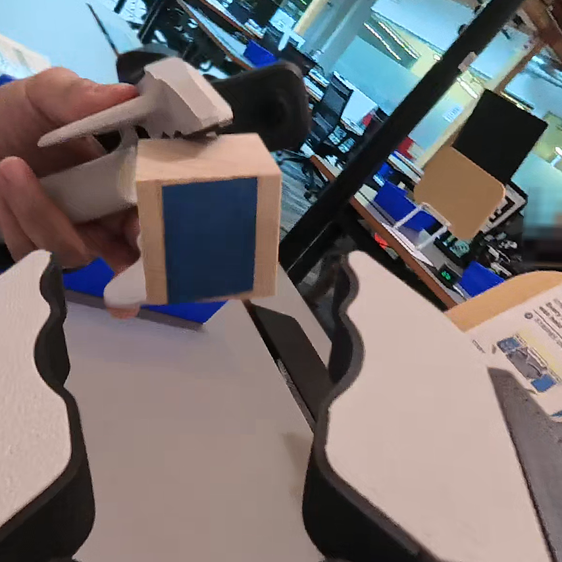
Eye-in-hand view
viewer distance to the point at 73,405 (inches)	3
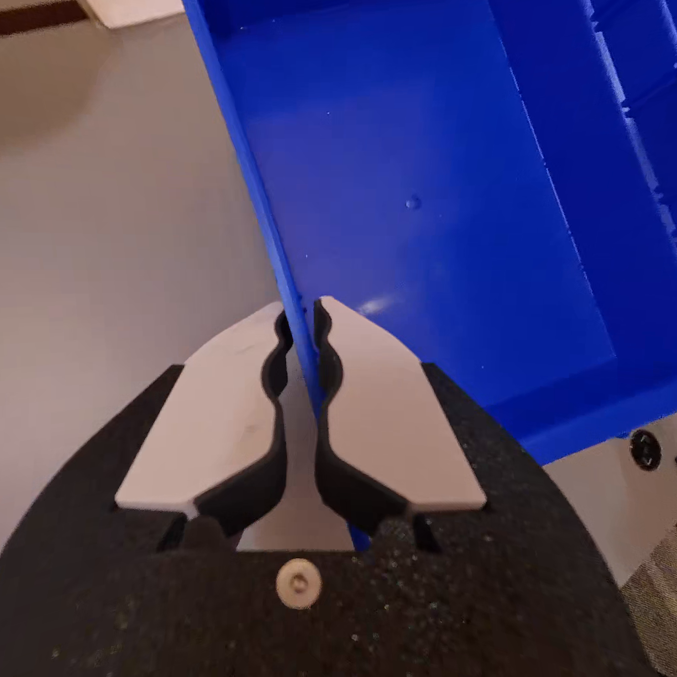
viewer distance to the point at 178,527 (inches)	2
